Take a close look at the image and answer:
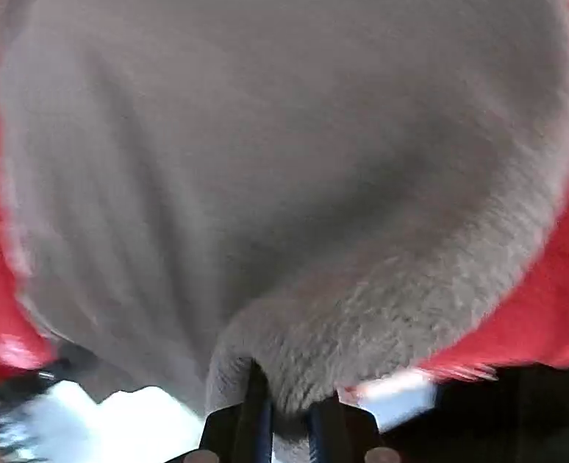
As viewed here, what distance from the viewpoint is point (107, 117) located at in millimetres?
167

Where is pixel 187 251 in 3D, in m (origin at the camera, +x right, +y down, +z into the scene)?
(-0.034, 0.007, 0.158)

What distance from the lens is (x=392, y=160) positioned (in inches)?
4.03

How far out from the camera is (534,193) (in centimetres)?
8.7

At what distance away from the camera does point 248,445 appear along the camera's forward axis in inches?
3.14

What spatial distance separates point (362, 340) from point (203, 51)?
0.305 feet

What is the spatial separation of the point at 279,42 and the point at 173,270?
3.69 inches

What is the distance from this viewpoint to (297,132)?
11.6 cm

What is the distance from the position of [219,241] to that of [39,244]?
0.17 meters

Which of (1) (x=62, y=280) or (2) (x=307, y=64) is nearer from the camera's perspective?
(2) (x=307, y=64)

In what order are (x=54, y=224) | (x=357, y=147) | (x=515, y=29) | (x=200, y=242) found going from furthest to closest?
(x=54, y=224)
(x=200, y=242)
(x=357, y=147)
(x=515, y=29)

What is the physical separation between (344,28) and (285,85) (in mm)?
22

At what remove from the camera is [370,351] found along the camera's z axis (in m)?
0.10

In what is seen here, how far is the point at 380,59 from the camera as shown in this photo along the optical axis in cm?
9.9

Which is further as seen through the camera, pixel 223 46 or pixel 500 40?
pixel 223 46

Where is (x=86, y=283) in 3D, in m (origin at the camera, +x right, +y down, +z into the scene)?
(-0.105, 0.027, 0.223)

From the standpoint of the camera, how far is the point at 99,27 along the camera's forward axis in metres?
0.16

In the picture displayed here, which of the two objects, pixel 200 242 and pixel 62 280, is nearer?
pixel 200 242

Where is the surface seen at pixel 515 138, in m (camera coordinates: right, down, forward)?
(0.049, -0.020, 0.086)

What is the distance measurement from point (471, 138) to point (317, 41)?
45 mm

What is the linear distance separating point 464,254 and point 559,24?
0.185ft

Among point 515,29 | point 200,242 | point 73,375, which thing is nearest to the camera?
point 515,29

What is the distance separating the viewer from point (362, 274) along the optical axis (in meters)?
0.10
